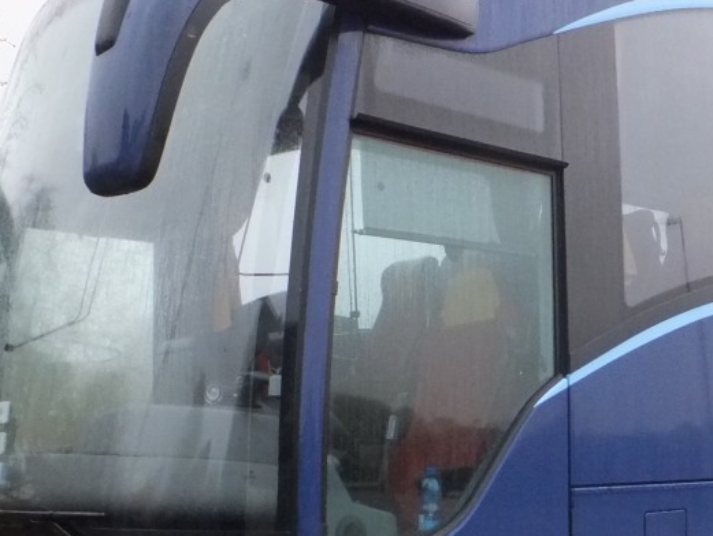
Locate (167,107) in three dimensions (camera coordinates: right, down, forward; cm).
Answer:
(-45, -38, 313)

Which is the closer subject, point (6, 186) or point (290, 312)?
point (290, 312)

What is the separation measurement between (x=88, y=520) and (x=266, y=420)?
639 millimetres

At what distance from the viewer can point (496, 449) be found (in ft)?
12.2

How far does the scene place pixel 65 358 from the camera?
3892mm

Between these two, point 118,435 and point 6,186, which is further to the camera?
point 6,186

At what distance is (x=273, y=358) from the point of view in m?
3.37

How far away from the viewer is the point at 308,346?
11.0 ft

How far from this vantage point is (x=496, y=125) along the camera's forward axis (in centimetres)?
394

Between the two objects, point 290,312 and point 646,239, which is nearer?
point 290,312

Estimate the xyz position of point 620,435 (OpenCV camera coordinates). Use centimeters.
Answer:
(90, 57, 411)

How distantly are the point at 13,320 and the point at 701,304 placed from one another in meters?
2.41

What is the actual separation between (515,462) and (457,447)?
23cm

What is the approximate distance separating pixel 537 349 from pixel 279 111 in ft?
3.63

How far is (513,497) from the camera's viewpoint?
3.74m

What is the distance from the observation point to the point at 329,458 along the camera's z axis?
334cm

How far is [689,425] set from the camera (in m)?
4.37

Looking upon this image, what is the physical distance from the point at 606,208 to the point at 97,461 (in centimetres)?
188

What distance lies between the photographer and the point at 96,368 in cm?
375

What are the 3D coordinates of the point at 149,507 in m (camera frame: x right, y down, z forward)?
(-0.56, 0.66, 3.42)

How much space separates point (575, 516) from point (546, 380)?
0.46 m
